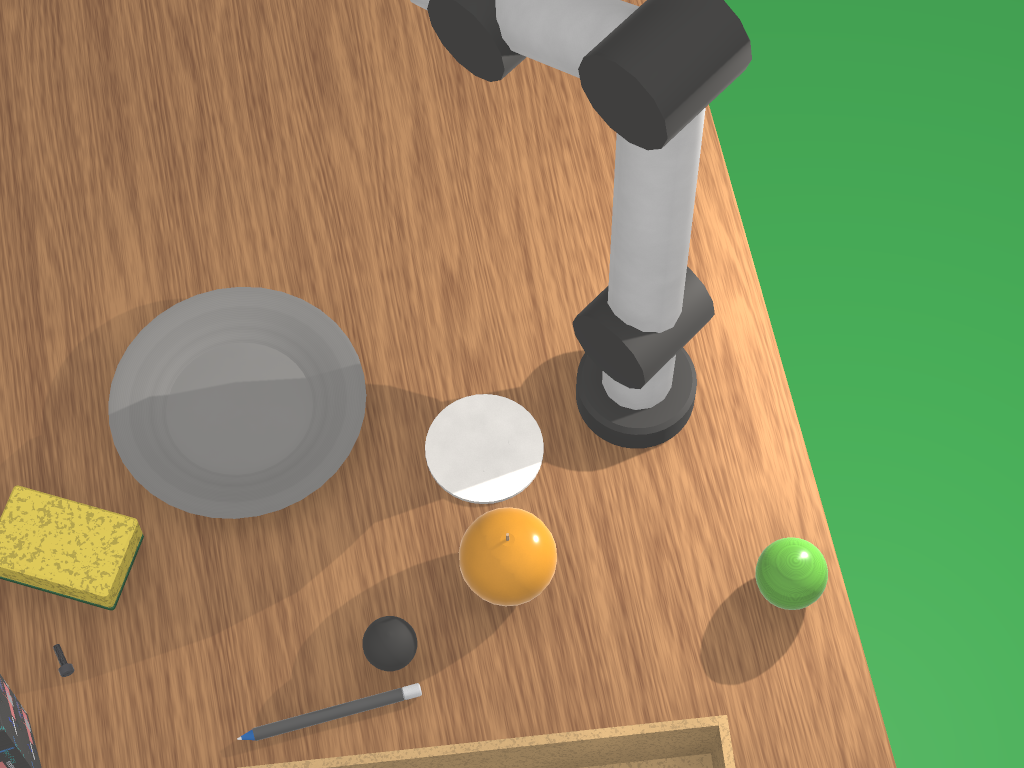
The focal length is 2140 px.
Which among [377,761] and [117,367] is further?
[117,367]

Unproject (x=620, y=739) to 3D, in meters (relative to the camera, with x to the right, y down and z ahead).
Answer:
(0.080, 0.263, 1.586)

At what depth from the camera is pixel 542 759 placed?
1.610m

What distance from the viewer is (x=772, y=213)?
273.3cm

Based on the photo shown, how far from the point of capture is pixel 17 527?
1697 mm

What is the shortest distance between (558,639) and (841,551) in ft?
2.982

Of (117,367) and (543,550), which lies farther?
(117,367)

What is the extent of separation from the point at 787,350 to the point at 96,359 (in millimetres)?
1091

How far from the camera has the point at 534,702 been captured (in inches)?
65.65

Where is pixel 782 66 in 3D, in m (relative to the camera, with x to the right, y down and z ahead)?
(0.357, -0.419, 2.833)

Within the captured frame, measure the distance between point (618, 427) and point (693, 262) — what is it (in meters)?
0.188

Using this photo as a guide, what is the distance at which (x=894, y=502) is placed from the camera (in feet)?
8.385

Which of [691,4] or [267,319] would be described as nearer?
[691,4]

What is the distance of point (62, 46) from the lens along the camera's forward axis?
6.371 feet

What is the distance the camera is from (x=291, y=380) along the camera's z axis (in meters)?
1.787

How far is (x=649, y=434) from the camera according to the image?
173.6cm

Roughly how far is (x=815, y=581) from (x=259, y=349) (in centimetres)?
50.3

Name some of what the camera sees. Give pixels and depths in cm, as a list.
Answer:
- ball [791, 573]: 165.6 cm
- sponge [67, 547]: 168.9 cm
